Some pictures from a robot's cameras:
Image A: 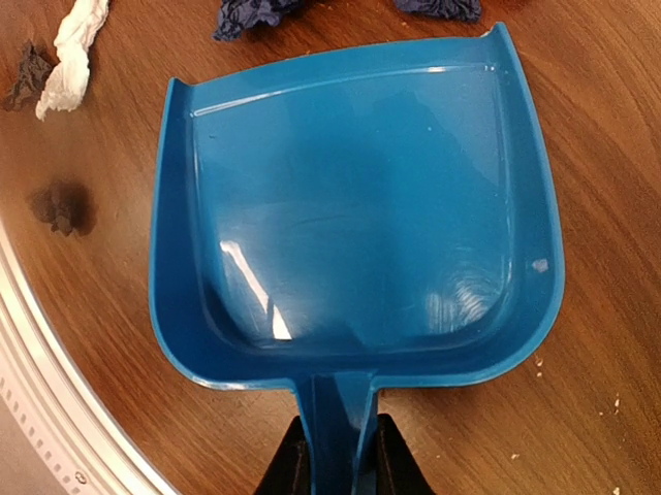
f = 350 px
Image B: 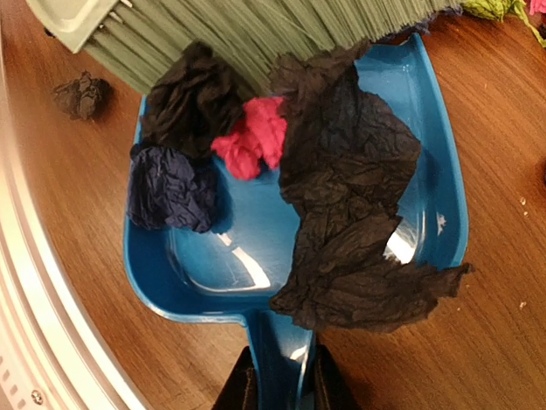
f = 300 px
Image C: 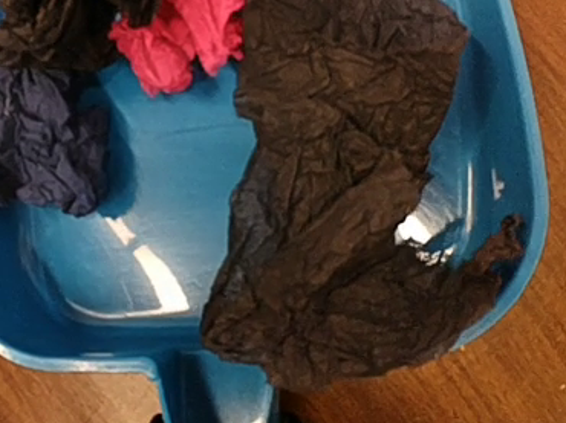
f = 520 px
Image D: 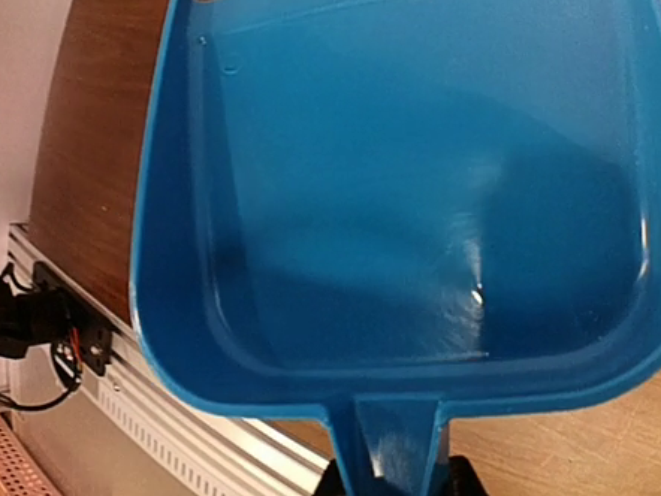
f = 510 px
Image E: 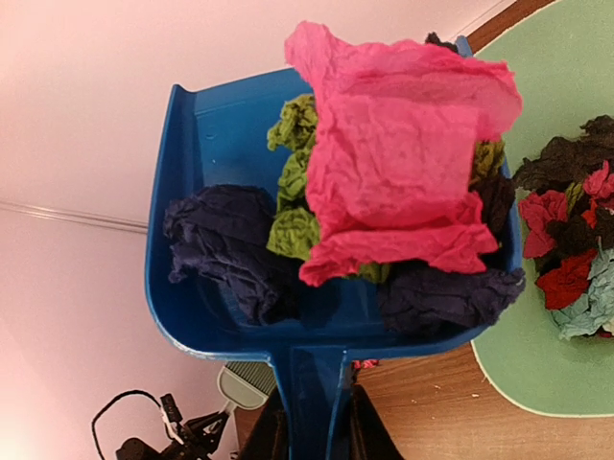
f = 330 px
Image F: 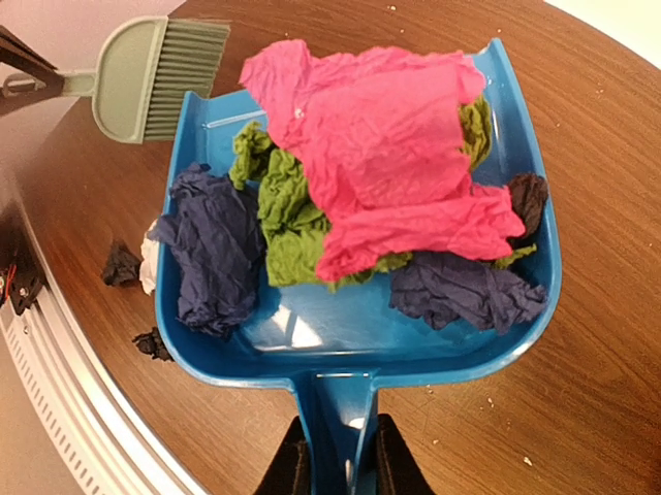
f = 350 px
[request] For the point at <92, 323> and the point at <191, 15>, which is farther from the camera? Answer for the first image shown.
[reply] point at <92, 323>
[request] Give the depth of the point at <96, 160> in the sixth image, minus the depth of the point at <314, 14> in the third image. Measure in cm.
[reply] 28.0
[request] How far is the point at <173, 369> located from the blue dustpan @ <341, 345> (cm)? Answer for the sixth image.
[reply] 22.9
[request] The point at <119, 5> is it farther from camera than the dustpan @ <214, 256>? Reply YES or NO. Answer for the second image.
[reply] NO
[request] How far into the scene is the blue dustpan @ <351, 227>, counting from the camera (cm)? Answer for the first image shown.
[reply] 11.1
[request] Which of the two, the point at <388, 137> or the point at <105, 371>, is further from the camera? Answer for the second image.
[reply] point at <105, 371>
